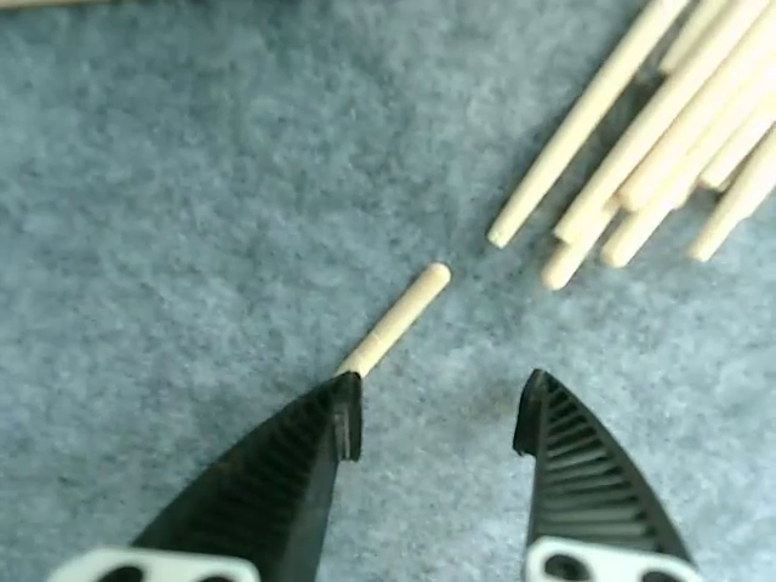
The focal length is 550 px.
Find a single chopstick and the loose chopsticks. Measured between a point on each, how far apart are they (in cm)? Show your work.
Single chopstick: at (401, 318), depth ~ 12.3 cm
Loose chopsticks: at (643, 170), depth ~ 11.3 cm
Difference across the image ~ 5.9 cm
Depth difference = 12.3 - 11.3 = 1.0 cm
Total distance = sqrt(difference across the image**2 + depth difference**2) = sqrt(5.9**2 + 1.0**2) = 6.0 cm
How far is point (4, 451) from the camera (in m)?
0.128
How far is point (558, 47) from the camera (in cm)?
11.2
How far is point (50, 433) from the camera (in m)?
0.128
